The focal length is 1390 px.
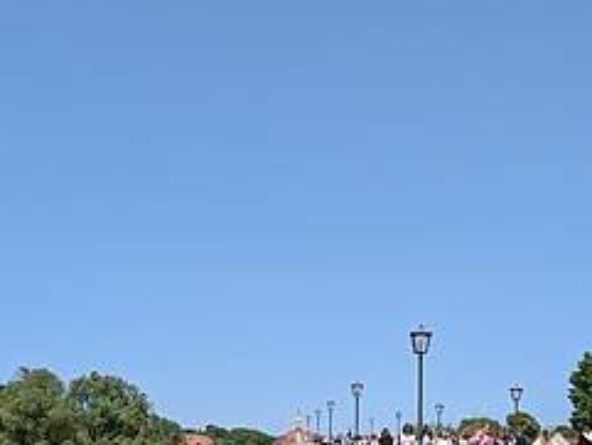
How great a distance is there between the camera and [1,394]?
75845 mm

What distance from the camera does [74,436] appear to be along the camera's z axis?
74090mm

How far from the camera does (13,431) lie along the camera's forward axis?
71.9 meters

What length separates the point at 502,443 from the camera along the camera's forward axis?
1296 inches
